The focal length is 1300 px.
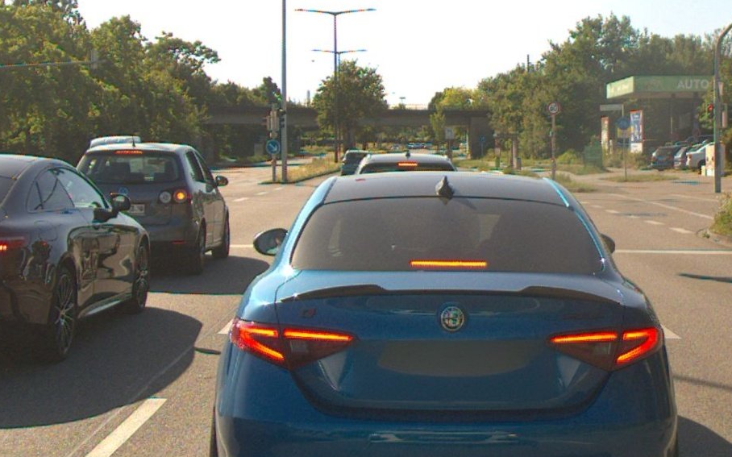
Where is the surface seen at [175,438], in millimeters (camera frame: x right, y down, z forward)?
(-991, 1044, 6940)

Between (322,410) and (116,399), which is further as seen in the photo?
(116,399)

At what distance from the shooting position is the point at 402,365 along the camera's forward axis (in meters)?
4.66

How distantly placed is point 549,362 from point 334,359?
0.76m

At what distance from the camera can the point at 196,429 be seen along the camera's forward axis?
7.32 meters

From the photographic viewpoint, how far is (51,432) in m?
7.28

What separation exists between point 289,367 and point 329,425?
34 centimetres

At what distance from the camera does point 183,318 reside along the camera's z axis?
39.6ft

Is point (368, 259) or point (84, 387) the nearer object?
point (368, 259)

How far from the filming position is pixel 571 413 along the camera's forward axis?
4.58 metres

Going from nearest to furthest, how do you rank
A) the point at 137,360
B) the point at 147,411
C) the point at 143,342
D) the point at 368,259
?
the point at 368,259 → the point at 147,411 → the point at 137,360 → the point at 143,342

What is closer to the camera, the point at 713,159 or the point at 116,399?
the point at 116,399

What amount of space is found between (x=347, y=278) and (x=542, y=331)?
2.41ft

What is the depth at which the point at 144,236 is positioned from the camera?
12.7m

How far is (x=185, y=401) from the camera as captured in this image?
319 inches

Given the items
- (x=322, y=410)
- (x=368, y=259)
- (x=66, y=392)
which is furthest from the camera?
(x=66, y=392)

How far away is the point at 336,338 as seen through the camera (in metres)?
4.70

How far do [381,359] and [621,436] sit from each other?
87 centimetres

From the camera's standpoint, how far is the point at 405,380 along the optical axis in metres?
4.65

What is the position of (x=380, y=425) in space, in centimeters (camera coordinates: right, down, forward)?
(5, 65, 454)

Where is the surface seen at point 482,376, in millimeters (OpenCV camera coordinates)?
(415, 500, 4632)

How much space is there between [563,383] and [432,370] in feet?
1.52

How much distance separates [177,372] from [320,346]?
466 cm
